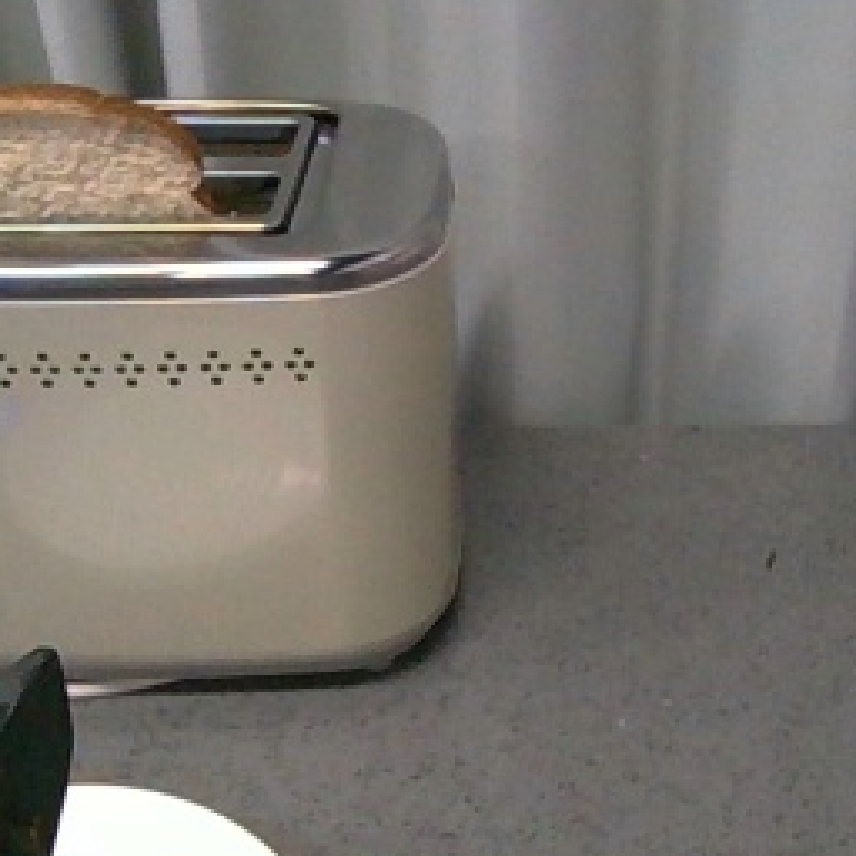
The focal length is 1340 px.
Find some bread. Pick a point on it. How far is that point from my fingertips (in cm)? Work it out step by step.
Where the fingertips would meet: at (584, 686), depth ≈ 10.0 cm
Bread: at (58, 155), depth ≈ 42.3 cm
Ahead = object depth − fingertip depth = 42.3 − 10.0 = 32.3 cm
Right of the fingertips ≈ -14.2 cm
Down from the fingertips ≈ -9.6 cm
Total distance = √(ahead² + right² + down²) = √(32.3² + (-14.2)² + (-9.6)²) = 36.6 cm
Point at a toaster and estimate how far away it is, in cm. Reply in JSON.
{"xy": [91, 453], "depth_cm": 44.1}
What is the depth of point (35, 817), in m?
0.09
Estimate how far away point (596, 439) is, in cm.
66.7
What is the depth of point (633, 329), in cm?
68.9
